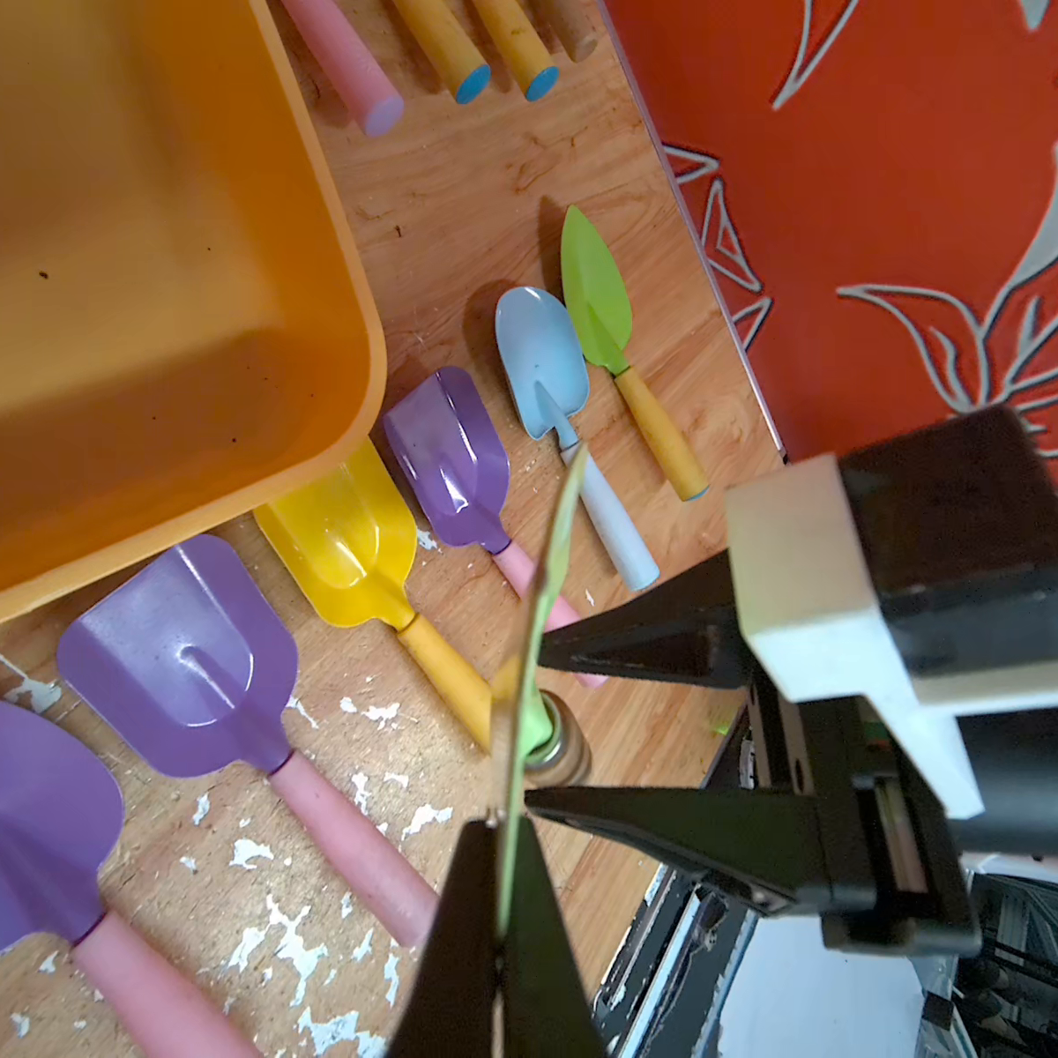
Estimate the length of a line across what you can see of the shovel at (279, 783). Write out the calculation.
True span ≈ 20.0 cm
Edges: (125, 583), (404, 945)
Apparent span = √((404 - 125)² + (945 - 583)²) = 457 px
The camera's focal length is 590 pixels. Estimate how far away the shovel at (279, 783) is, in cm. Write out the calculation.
Depth = focal length · true span / apparent span = 590 · 20.0 / 457 = 25.8 cm
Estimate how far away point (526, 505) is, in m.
0.39
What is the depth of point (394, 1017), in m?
0.30
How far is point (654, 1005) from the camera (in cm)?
40.9
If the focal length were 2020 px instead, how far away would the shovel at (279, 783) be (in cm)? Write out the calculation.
Depth = focal length · true span / apparent span = 2020 · 20.0 / 457 = 88.4 cm
